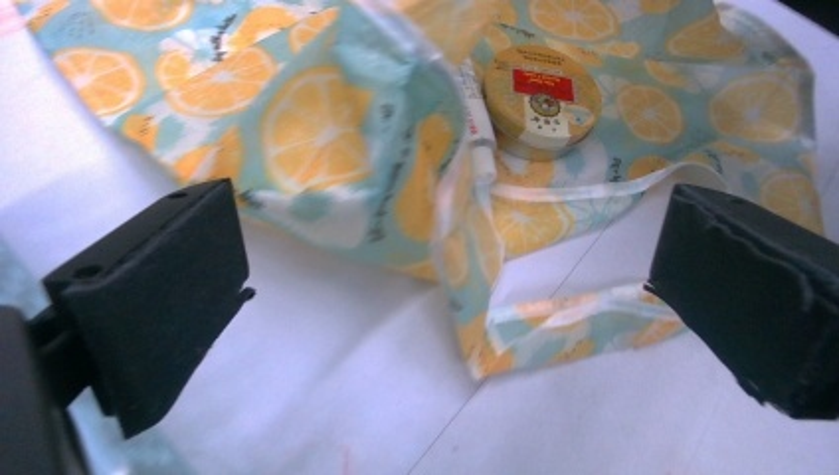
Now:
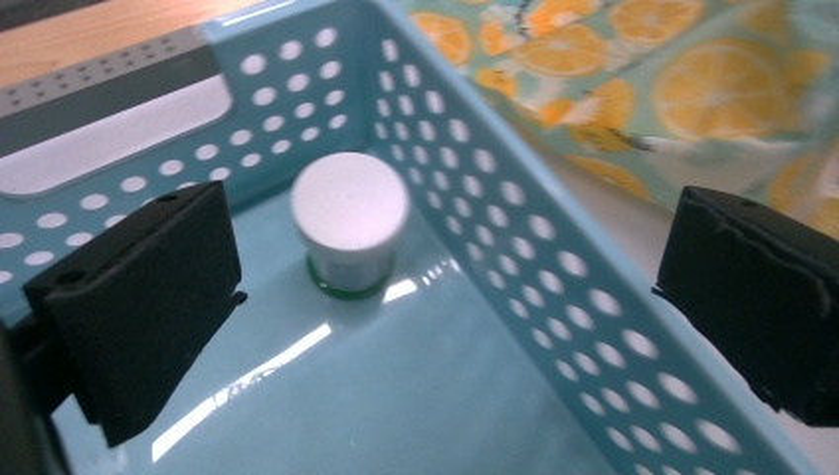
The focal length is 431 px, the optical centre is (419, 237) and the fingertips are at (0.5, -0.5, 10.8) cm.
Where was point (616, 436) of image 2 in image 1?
out of view
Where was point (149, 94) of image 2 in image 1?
out of view
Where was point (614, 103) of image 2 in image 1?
[227, 154]
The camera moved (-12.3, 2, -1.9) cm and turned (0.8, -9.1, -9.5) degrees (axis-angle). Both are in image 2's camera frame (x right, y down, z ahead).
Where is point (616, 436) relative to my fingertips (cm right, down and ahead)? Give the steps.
Match in image 1: out of view, so can't triangulate
Depth by eye ≈ 15.8 cm
Right of the camera = (x − centre x) × depth ÷ focal length = (616 − 419) × 15.8 ÷ 431 = 7.2 cm
Down from the camera = (y − centre y) × depth ÷ focal length = (436 − 237) × 15.8 ÷ 431 = 7.3 cm
From the fingertips = (right, down, depth) − fingertips = (7.2, 7.3, 15.8) − (0.5, -0.5, 10.8) = (6.7, 7.8, 5.0) cm
Between the fingers? no
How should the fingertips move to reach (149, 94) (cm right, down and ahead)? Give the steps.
Match in image 1: out of view, so can't triangulate
Depth by eye ≈ 14.4 cm
Right of the camera = (x − centre x) × depth ÷ focal length = (149 − 419) × 14.4 ÷ 431 = -9.0 cm
Down from the camera = (y − centre y) × depth ÷ focal length = (94 − 237) × 14.4 ÷ 431 = -4.8 cm
From the fingertips = (right, down, depth) − fingertips = (-9.0, -4.8, 14.4) − (0.5, -0.5, 10.8) = (-9.5, -4.3, 3.6) cm
Between the fingers? no
